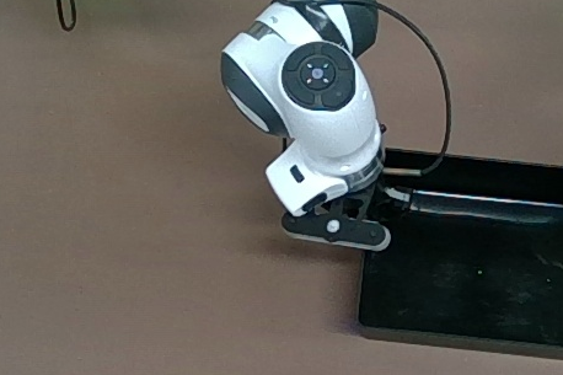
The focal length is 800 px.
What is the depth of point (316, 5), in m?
0.79
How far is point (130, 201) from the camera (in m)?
1.14
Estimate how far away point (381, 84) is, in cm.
119.4
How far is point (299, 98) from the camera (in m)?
0.72
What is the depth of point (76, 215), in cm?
112.9
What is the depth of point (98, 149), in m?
1.16
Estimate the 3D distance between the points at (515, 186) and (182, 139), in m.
0.48
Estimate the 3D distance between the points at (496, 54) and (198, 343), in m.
0.61
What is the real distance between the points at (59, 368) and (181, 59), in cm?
48.7
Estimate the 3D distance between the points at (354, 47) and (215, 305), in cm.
42.5
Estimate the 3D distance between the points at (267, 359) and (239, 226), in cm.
19.5
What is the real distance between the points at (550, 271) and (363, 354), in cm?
28.1
